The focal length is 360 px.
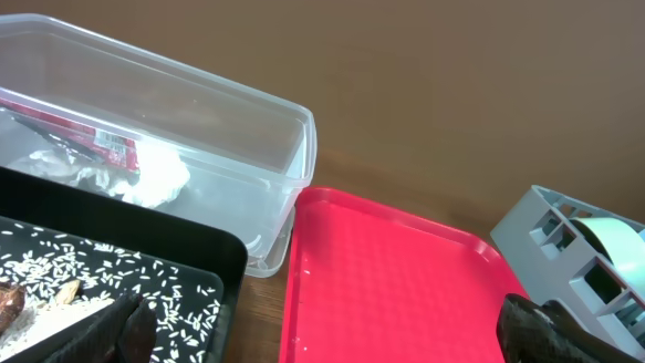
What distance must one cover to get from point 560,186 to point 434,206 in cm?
28.6

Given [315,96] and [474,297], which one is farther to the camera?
[315,96]

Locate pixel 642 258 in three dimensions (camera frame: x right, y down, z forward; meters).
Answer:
(0.356, 0.085, 0.388)

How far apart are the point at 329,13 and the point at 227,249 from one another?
0.389 meters

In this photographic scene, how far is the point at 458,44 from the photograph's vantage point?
548 millimetres

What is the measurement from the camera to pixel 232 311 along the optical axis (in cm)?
26.5

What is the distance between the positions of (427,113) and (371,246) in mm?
284

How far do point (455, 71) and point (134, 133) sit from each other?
48.4cm

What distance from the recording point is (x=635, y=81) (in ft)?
1.892

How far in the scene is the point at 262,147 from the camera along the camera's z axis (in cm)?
45.3

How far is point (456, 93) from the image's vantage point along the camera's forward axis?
585mm

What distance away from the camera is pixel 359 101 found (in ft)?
1.935

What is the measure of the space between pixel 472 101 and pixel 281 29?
0.329 metres

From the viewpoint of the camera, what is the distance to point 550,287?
441 mm

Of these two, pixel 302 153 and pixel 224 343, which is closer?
pixel 224 343

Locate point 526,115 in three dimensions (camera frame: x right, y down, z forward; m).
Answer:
(0.347, -0.112, 0.604)

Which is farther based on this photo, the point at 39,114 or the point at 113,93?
the point at 113,93

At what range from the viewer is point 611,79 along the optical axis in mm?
574

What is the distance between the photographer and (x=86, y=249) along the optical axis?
281 millimetres

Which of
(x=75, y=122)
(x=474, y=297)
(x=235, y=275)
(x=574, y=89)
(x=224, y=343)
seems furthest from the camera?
(x=574, y=89)

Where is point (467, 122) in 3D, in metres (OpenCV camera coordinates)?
(0.248, -0.101, 0.610)

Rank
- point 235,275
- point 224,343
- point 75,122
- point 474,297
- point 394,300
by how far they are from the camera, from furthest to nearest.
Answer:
1. point 474,297
2. point 394,300
3. point 235,275
4. point 75,122
5. point 224,343

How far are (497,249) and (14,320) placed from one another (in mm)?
562
